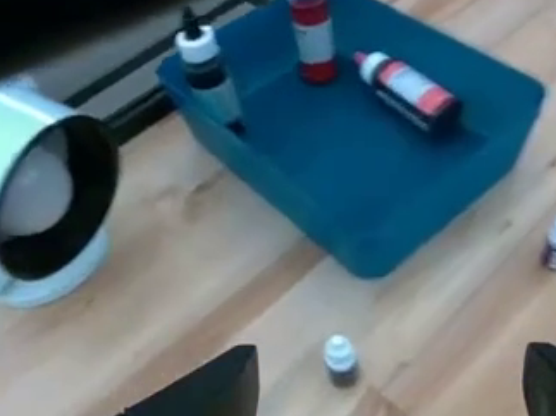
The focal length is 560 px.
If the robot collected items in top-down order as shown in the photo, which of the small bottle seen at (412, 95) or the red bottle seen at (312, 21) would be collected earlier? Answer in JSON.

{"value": "the red bottle"}

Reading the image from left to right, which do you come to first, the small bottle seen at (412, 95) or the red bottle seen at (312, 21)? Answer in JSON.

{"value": "the red bottle"}

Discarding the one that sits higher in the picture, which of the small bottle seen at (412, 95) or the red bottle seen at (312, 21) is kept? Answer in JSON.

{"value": "the small bottle"}

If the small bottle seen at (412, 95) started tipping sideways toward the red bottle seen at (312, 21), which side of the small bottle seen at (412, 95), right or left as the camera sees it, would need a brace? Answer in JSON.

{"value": "left"}

